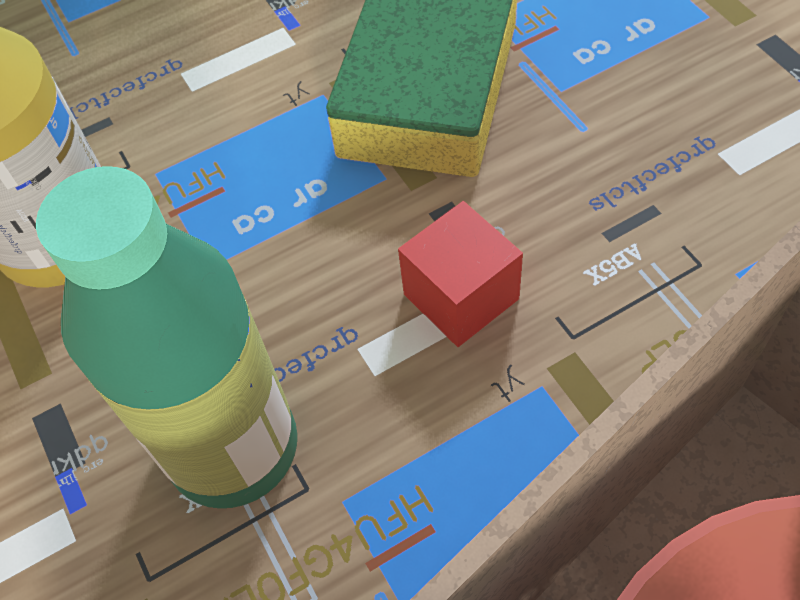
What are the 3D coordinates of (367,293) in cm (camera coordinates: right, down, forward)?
(-1.4, -0.3, 39.6)

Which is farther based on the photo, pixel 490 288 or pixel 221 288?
pixel 490 288

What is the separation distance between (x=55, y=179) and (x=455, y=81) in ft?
0.57

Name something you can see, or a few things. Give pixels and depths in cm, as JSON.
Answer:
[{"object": "cube", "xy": [461, 273], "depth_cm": 35.7}]

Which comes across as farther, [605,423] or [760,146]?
[760,146]

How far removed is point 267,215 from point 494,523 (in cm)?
23.8

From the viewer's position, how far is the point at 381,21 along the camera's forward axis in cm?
43.4

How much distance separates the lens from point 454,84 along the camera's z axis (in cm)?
40.9

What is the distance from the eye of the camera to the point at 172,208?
1.405ft

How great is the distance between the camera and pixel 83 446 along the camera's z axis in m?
0.37

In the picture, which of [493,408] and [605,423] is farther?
[493,408]

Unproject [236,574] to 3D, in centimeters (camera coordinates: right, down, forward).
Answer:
(-6.0, 10.1, 33.8)

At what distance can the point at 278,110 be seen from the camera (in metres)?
0.46

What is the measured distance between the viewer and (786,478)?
33.9cm

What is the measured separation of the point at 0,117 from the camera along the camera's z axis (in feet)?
1.09

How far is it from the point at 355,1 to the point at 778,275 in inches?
12.25

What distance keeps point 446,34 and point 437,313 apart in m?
0.14

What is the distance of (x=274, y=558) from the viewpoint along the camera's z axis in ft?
1.11
